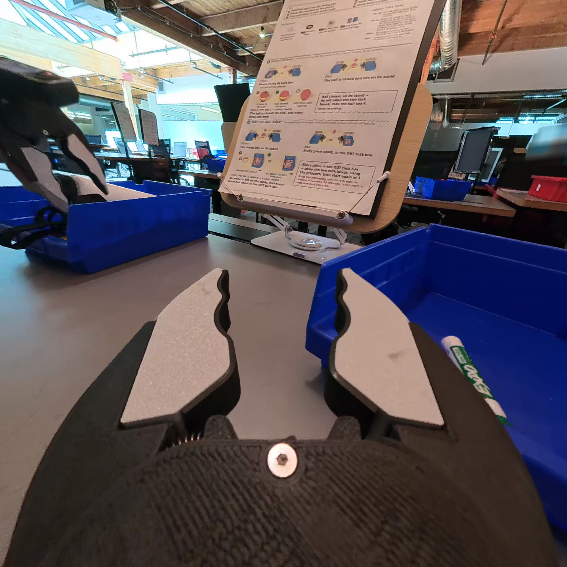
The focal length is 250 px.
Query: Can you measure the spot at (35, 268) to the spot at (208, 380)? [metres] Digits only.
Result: 0.475
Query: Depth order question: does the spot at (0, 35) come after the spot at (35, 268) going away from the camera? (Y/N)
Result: Y.
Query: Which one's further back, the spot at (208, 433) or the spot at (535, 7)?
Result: spot at (535, 7)
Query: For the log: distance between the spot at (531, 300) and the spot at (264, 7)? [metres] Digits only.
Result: 6.927
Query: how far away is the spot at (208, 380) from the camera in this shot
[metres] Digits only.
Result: 0.069
